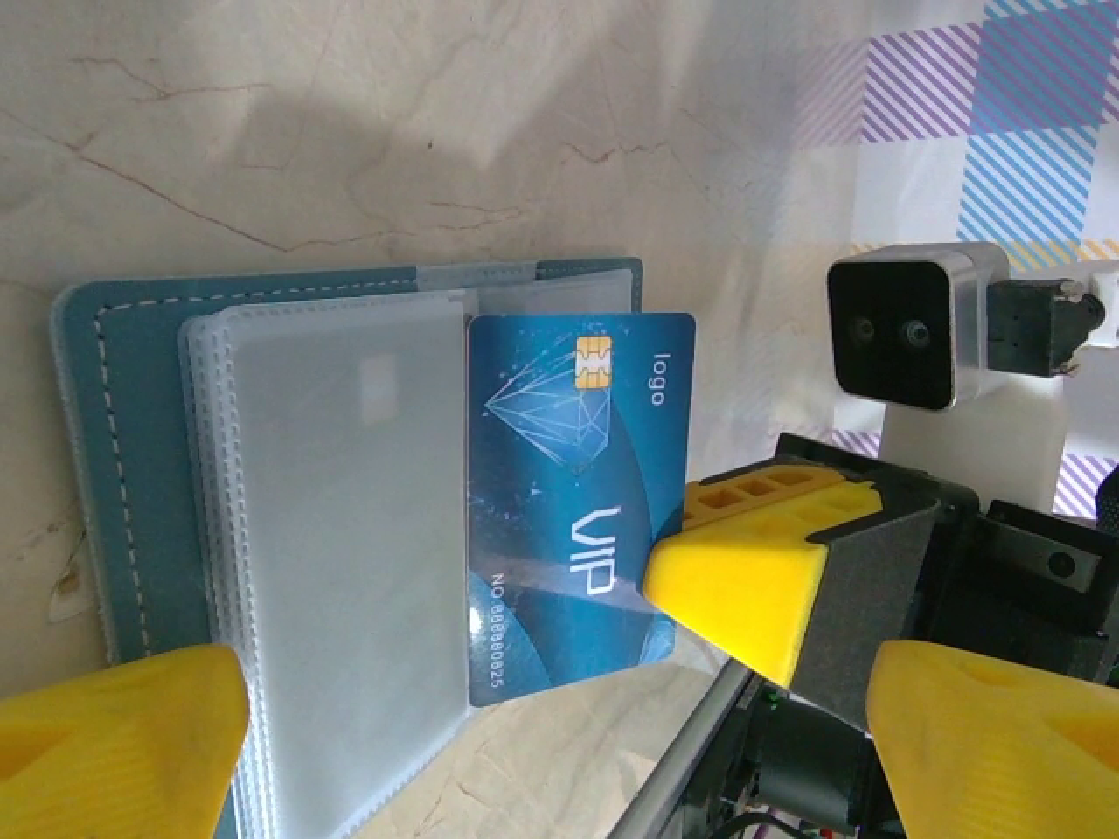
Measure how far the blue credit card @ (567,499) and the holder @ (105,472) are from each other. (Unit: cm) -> 8.6
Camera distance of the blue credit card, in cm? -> 14.6
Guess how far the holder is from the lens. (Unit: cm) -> 8.4
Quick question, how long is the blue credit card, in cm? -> 8.3
